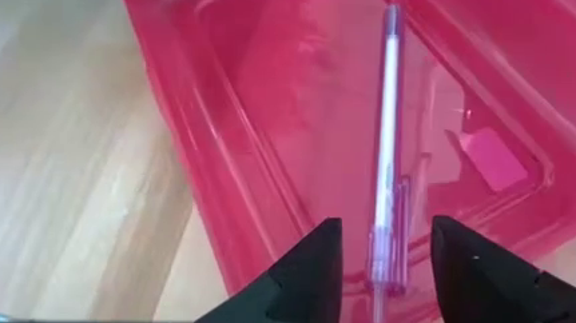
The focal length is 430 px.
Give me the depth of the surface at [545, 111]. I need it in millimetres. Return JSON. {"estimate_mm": 157}
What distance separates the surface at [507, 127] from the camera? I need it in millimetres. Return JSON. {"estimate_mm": 158}
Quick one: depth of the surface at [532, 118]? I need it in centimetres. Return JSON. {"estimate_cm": 15.7}
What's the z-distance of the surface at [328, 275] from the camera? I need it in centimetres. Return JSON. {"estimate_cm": 7.6}
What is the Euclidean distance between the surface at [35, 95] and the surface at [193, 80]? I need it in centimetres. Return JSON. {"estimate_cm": 8.4}
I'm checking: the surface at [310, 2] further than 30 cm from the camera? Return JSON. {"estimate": false}
